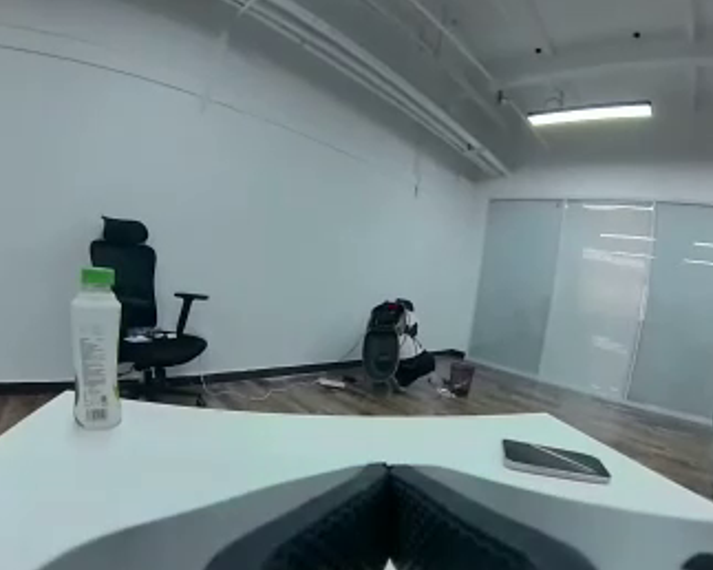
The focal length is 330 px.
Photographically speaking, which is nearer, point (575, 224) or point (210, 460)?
point (210, 460)

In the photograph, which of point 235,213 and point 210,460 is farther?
point 235,213

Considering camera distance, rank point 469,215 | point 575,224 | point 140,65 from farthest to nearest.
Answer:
1. point 469,215
2. point 575,224
3. point 140,65

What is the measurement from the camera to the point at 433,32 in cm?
306.7

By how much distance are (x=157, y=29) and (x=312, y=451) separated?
294.6 centimetres

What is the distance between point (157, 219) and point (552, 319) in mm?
4476

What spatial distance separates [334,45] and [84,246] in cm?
236.7

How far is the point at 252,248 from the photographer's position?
2.733 meters

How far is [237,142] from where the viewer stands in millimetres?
2518

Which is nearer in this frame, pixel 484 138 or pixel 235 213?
pixel 235 213

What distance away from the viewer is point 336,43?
7.894ft

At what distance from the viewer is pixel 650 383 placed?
2.988m

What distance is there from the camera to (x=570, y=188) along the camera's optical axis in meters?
3.908

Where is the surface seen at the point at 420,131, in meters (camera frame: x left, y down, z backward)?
(-0.777, -1.943, -3.966)

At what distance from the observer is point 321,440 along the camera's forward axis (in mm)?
403

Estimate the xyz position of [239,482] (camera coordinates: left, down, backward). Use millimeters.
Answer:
(120, 195, -295)

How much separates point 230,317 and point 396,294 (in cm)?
198.5

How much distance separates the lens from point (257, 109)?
2581 mm

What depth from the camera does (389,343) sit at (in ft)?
9.660

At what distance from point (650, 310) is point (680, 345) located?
0.559 m

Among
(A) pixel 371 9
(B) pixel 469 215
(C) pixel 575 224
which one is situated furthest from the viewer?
(B) pixel 469 215

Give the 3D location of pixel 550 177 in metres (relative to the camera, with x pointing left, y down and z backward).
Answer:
(-2.675, -1.540, -4.117)

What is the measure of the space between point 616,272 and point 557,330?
106.6 centimetres
